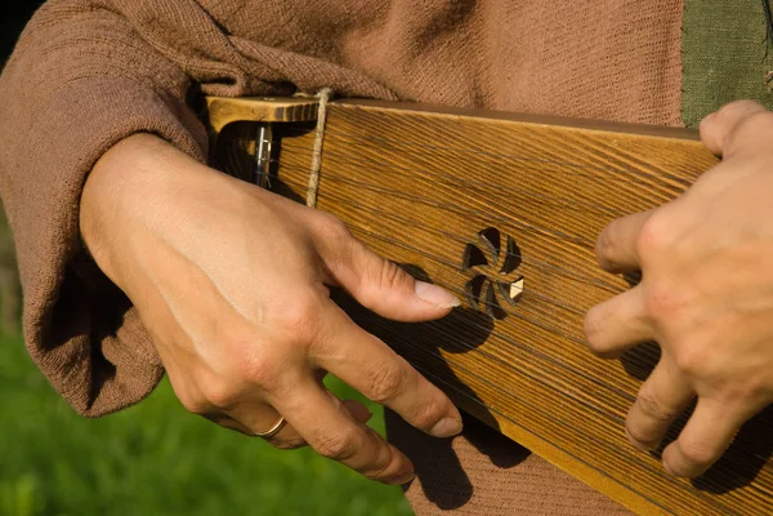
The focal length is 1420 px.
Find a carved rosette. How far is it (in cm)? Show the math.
Pixel: (492, 274)
Edges: (490, 227), (496, 319)
Size in pixels = sqrt((496 - 490)^2 + (319 - 227)^2) = 92 px
True size ≈ 3.8 cm
Depth = focal length * true size / size in pixels = 1420 * 3.8 / 92 = 58.7 cm
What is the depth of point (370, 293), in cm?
55.3
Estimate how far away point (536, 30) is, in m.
0.629
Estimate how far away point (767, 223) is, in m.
0.440
